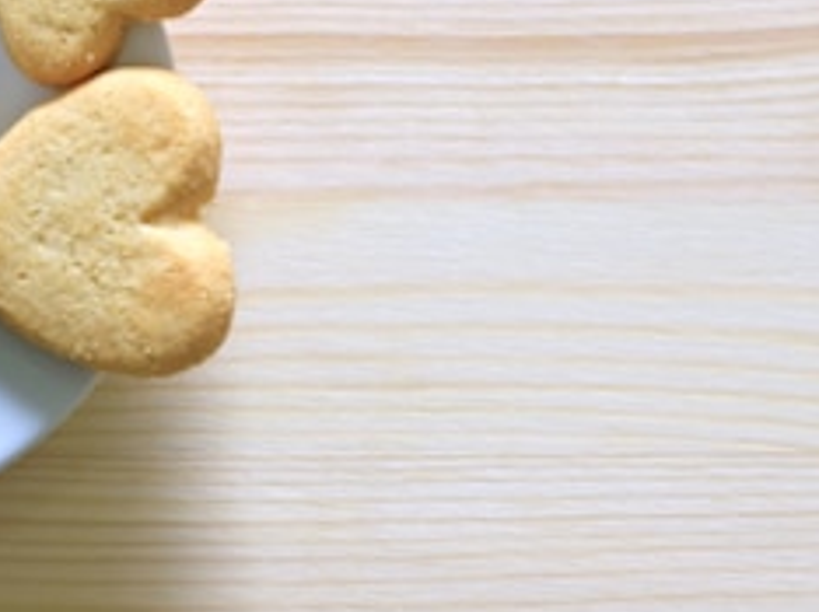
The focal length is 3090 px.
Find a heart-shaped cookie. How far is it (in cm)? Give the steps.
Location: (103, 225)
Edges: (96, 78), (117, 372)
Size in pixels = √((117 - 96)² + (372 - 78)²) = 295 px
Real size ≈ 5.1 cm
Depth = focal length × real size / size in pixels = 3090 × 5.1 / 295 = 53.4 cm
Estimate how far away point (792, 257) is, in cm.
59.0
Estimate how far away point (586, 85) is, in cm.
59.1
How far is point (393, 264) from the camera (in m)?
0.584
